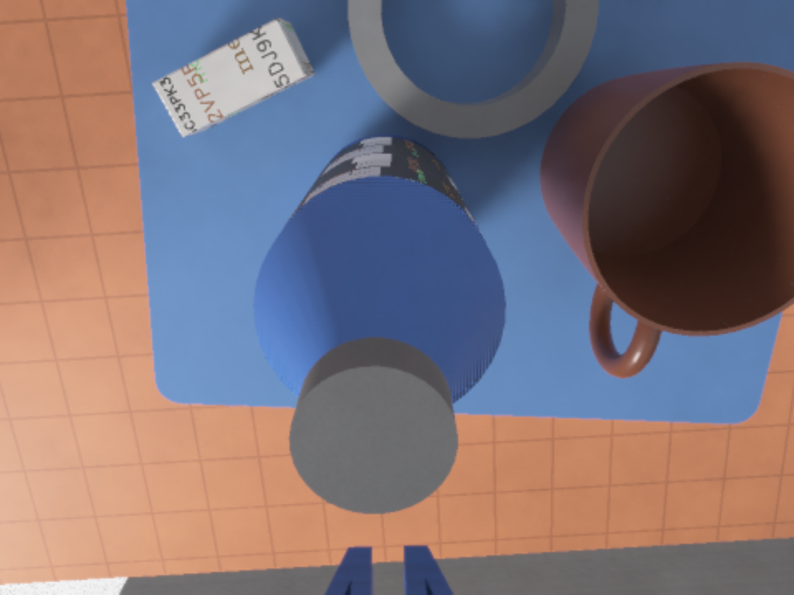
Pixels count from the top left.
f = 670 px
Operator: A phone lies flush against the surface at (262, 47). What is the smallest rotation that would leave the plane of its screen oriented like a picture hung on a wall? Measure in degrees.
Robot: 90
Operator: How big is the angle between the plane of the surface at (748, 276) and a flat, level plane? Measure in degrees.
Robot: 87
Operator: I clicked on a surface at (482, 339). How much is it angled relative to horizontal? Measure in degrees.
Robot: 64
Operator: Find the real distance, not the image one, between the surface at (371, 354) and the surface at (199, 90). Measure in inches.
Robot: 7.7
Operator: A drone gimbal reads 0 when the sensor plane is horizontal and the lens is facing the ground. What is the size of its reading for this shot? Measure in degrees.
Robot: 19
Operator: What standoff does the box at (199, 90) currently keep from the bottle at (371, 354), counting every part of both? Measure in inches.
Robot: 1.3
